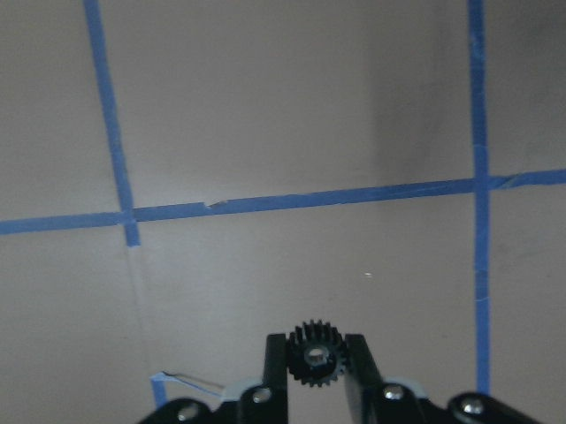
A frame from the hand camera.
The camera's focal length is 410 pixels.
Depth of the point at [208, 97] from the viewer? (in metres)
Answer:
0.273 m
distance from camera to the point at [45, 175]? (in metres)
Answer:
0.286 m
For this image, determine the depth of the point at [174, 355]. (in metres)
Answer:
0.312 m
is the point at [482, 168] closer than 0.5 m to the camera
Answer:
yes
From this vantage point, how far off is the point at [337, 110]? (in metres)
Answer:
0.273 m
